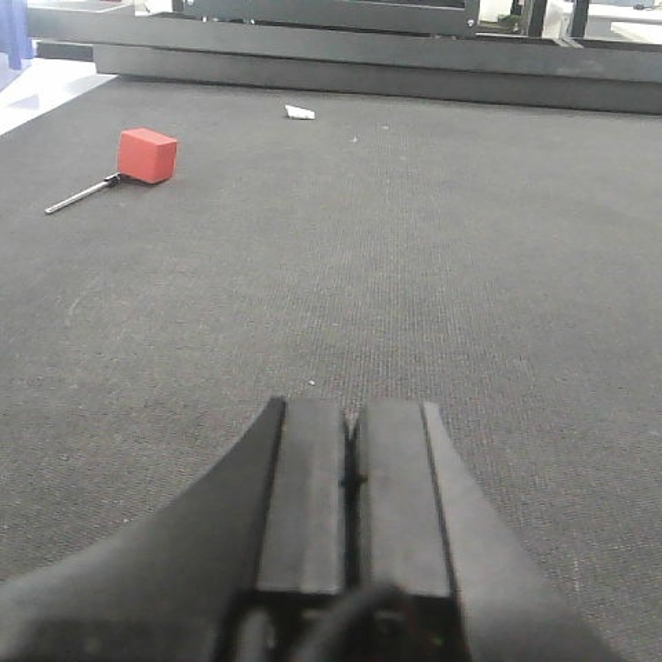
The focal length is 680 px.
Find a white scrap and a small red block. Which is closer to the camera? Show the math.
White scrap: at (299, 113), depth ≈ 91.3 cm
Small red block: at (146, 157), depth ≈ 56.8 cm
Depths: 56.8 < 91.3
Answer: small red block
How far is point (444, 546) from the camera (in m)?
0.080
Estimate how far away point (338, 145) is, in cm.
67.8
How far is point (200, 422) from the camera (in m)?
0.352
